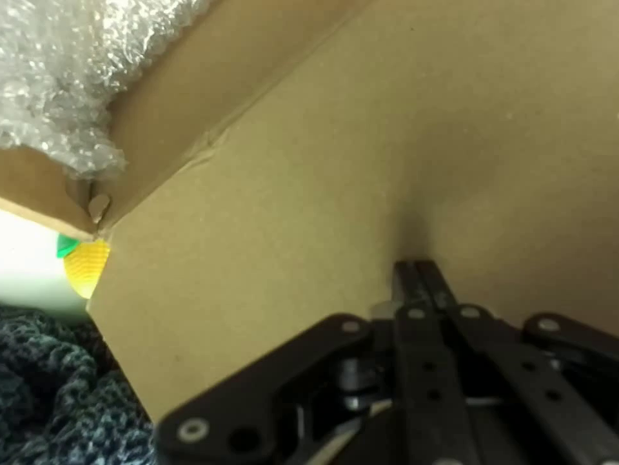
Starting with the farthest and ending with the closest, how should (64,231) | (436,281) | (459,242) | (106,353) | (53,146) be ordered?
(106,353) → (64,231) → (53,146) → (459,242) → (436,281)

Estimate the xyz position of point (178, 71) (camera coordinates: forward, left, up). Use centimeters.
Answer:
(23.6, 6.4, 7.9)

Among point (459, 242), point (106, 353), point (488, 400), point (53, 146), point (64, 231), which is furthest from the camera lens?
point (106, 353)

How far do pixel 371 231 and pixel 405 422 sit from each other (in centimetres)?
10.9

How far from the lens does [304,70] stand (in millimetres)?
186

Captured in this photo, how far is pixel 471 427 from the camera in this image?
0.254 ft

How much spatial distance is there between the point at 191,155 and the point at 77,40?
0.234 feet

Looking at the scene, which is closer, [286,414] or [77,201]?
[286,414]

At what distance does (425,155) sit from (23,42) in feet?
0.532

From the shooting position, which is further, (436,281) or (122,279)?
(122,279)

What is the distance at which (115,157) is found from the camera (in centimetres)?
22.5

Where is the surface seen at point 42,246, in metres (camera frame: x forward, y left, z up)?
(0.359, 0.198, -0.010)

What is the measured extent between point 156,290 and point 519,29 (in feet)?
0.607

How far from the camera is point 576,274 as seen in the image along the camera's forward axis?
15.7cm

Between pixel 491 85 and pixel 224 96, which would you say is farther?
pixel 224 96

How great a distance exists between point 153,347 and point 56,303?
0.703 ft

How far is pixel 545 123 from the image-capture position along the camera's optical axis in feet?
0.511

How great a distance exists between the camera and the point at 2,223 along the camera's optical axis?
33.7 centimetres

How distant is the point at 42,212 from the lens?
20.7 cm

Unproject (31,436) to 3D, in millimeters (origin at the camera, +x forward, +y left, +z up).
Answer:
(303, 174, -128)

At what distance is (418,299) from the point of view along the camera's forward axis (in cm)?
13.5

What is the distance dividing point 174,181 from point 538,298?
0.155 metres

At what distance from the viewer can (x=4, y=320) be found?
369 millimetres
